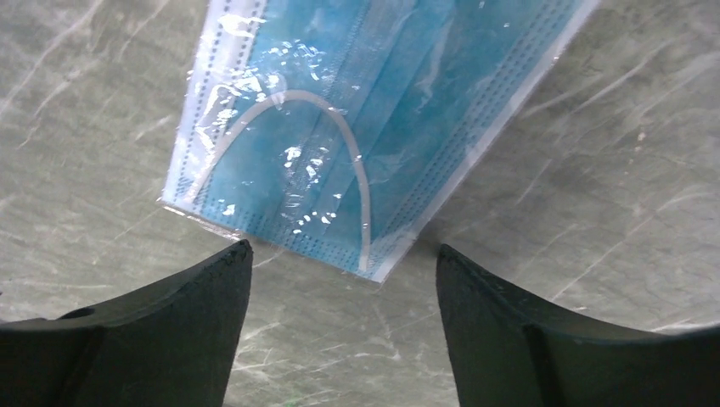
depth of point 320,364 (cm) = 20.6
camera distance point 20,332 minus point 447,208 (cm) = -9.2
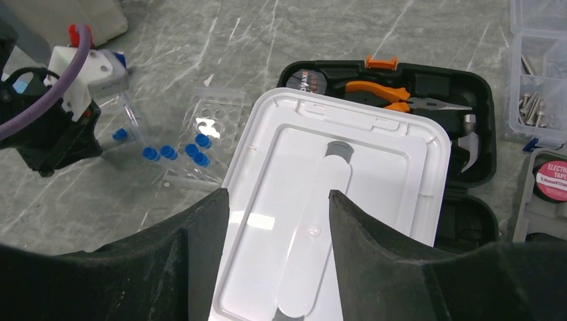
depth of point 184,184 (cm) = 38.2
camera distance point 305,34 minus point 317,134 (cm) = 10.1
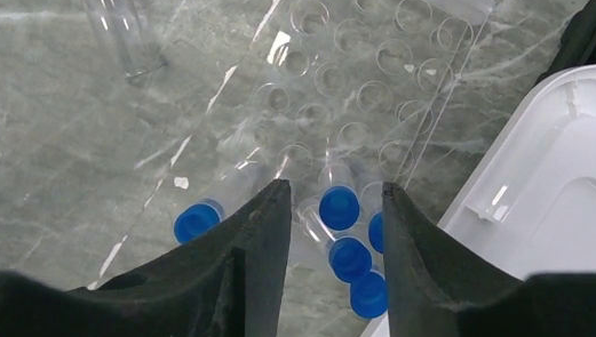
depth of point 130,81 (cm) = 23.9
